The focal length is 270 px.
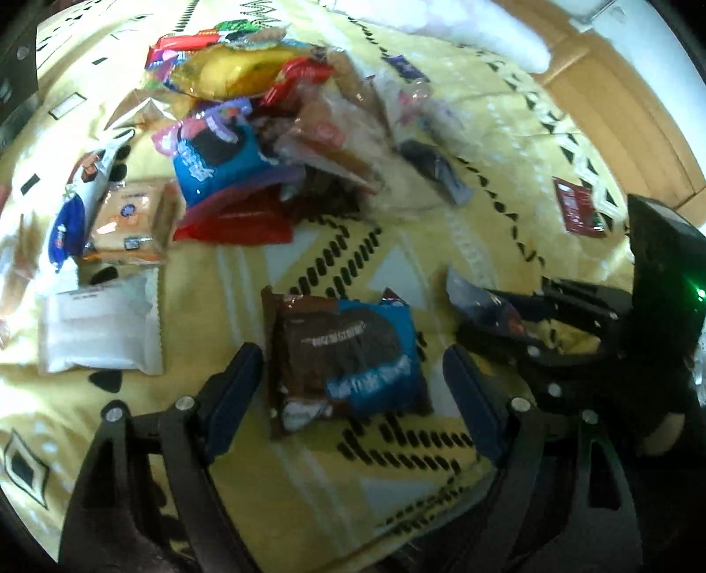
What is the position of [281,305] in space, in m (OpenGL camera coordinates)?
(-0.028, -0.010, -0.111)

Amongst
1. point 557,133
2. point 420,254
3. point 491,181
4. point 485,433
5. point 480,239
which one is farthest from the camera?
point 557,133

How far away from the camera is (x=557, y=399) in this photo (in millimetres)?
92

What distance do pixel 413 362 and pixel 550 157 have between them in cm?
49.7

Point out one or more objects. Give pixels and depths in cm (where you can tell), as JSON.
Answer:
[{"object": "white packet", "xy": [102, 326]}, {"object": "red packet", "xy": [577, 212], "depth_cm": 32.3}, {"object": "yellow patterned cloth", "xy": [396, 507], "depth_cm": 9.7}]

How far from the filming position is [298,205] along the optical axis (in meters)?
0.144

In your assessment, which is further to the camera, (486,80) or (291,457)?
(486,80)

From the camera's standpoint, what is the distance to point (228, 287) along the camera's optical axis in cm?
12.0

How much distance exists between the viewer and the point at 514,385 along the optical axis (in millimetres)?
156

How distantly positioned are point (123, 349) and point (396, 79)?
42.0 centimetres

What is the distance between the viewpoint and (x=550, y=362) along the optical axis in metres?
0.107

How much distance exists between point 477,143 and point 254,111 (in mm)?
241

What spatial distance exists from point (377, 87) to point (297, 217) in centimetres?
13.3

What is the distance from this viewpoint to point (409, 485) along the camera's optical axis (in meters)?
0.103

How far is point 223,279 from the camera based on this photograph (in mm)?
120

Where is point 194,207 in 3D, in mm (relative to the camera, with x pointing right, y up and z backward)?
(-71, 34, -107)

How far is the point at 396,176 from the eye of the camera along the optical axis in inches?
7.23

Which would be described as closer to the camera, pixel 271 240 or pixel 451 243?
pixel 271 240
